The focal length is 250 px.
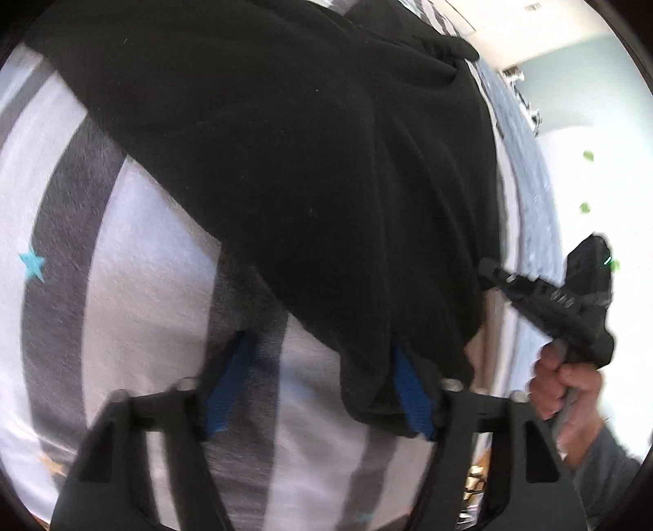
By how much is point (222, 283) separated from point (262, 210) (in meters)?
0.04

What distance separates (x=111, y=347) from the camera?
7.4cm

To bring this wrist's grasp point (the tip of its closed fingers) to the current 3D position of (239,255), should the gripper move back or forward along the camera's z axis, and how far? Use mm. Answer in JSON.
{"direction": "back", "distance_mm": 27}

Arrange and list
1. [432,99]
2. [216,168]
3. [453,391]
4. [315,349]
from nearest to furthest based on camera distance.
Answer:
[453,391] < [216,168] < [315,349] < [432,99]

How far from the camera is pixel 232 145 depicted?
3.51 inches

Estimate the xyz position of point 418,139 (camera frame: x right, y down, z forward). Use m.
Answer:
(0.070, -0.091, 0.152)

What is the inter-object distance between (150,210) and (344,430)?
0.15 metres

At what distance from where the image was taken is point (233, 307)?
0.10 metres

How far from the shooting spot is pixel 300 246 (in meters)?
0.10

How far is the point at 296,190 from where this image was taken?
0.09 metres

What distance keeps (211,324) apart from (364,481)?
15.4 cm

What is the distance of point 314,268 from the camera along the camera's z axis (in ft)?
0.32

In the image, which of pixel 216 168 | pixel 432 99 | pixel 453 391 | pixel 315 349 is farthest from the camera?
pixel 432 99

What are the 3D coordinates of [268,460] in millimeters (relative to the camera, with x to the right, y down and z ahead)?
(-27, 100, 101)

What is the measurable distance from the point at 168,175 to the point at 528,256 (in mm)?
540

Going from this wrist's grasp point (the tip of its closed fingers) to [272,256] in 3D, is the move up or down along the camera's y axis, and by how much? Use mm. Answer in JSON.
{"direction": "up", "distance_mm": 40}

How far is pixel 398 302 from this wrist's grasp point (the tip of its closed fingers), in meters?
0.05

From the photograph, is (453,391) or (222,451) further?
(222,451)

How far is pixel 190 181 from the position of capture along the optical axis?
9.1 cm

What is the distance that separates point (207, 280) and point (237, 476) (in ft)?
0.34

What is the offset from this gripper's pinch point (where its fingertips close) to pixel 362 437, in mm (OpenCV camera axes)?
(27, 72, 1)

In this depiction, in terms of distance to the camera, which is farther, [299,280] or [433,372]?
[299,280]

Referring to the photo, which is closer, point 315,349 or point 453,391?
point 453,391

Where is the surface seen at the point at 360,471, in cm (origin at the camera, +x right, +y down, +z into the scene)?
(2.7, 13.9, 12.9)

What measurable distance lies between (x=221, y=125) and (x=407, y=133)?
0.392 ft

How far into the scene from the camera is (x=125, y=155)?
81 millimetres

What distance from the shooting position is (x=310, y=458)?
113 mm
